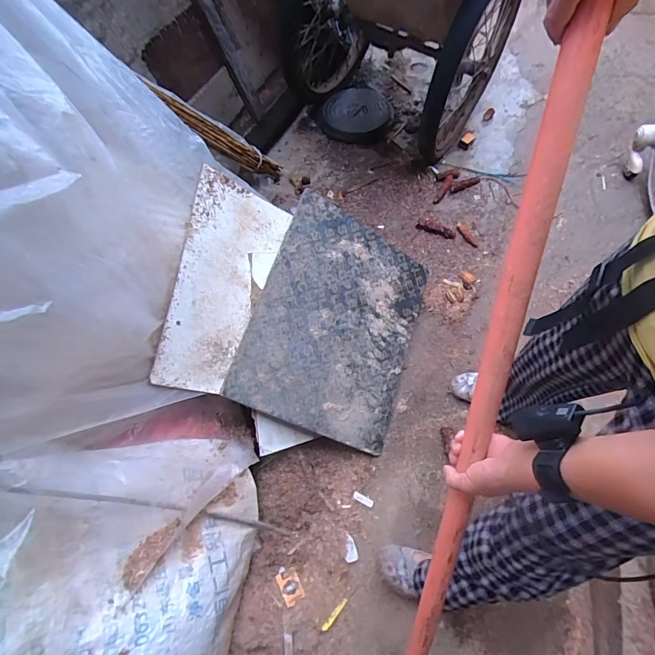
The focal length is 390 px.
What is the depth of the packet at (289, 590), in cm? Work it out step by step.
Endpoints: (280, 570), (294, 605)
Physical size: about 8.7 cm
Size in the image = sqrt((294 - 280)^2 + (605 - 570)^2) = 38 px
Distance = focal length * physical size / size in the image = 390 * 8.7 / 38 = 89.3 cm
